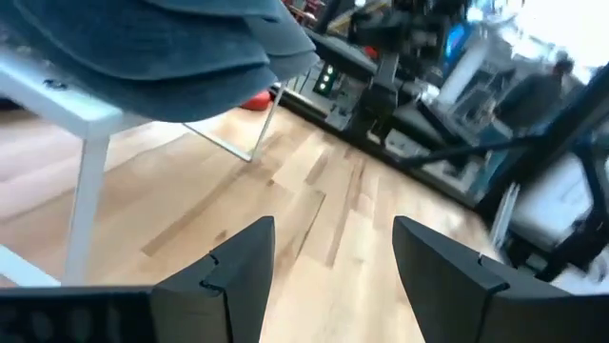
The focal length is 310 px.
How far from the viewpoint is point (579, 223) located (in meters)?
0.650

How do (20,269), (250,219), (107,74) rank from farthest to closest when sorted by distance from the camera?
1. (250,219)
2. (20,269)
3. (107,74)

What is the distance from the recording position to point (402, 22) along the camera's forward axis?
1.635ft

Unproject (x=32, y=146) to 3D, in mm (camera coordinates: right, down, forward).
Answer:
(-265, -26, 294)

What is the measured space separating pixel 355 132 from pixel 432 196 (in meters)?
0.207

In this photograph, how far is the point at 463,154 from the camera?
0.666 meters

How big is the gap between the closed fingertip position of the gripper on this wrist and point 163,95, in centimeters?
11.7

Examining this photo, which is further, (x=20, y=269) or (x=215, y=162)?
(x=215, y=162)

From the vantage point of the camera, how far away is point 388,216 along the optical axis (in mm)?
485

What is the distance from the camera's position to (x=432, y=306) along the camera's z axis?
0.079 m

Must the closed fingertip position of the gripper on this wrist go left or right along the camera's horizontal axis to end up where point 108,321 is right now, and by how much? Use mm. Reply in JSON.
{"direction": "left", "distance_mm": 33}

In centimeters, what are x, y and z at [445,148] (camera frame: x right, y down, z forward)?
(36.2, -6.7, 80.2)

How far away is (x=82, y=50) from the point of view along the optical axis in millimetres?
146

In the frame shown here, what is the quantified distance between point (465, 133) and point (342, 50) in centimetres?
41.2

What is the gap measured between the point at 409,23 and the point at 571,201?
1.697ft

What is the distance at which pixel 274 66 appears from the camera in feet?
0.929

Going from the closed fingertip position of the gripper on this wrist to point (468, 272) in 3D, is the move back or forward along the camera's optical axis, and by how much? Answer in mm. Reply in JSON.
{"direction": "back", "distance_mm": 44}

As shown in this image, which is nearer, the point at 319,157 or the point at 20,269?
the point at 20,269

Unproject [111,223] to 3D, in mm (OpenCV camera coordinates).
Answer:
(-169, 43, 264)

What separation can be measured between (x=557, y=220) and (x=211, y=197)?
0.731m

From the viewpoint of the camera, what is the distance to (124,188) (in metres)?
0.300

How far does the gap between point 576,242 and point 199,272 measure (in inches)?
33.48

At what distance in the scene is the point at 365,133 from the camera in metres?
0.682

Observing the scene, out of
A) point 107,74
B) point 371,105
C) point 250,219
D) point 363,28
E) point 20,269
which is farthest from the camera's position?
point 371,105

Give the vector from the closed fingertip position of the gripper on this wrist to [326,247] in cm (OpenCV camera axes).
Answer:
(1.3, 6.6, 24.8)

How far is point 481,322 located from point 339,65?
32.04 inches

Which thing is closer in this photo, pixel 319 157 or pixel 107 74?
pixel 107 74
